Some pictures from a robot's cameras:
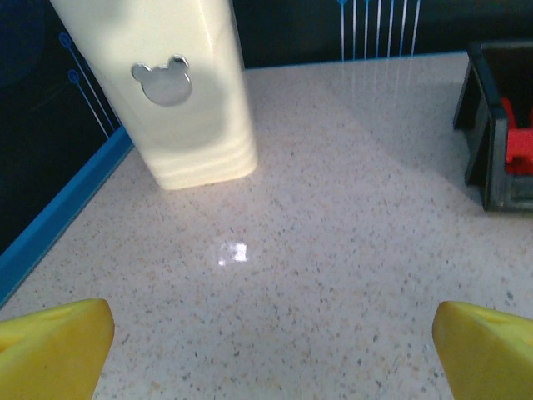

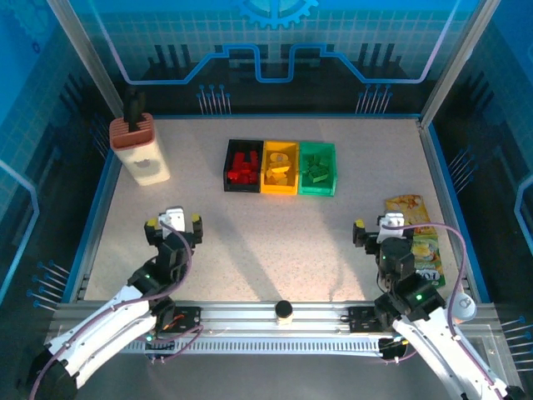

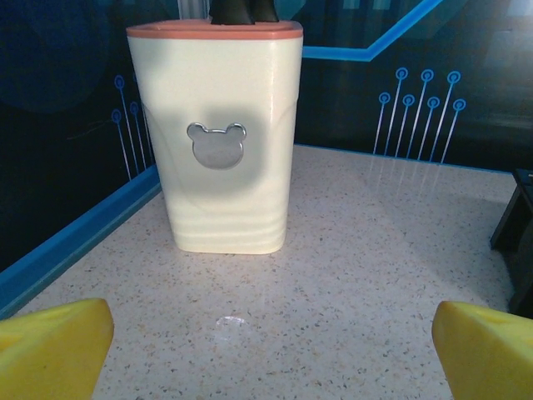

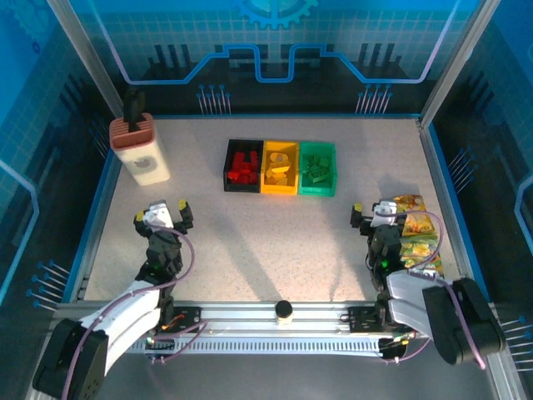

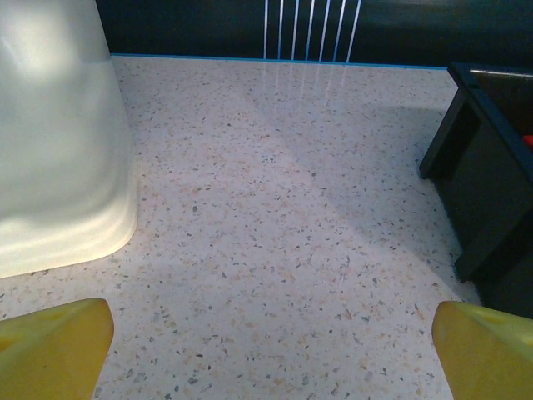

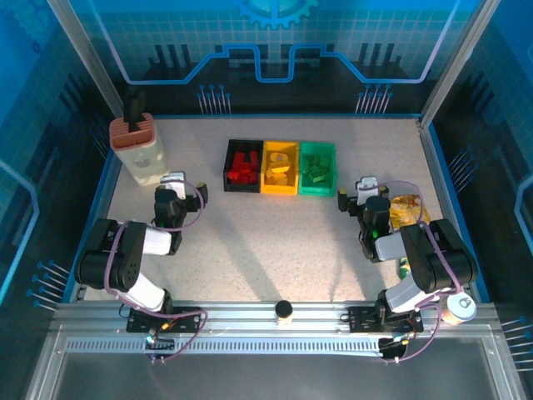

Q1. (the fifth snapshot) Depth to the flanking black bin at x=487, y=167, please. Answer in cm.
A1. 18.3 cm

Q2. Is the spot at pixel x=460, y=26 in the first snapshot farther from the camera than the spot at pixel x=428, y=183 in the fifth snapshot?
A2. Yes

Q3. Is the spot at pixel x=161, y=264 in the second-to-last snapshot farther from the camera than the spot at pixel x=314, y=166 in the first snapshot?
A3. No

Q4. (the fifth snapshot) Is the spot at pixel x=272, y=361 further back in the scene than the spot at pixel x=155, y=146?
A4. No

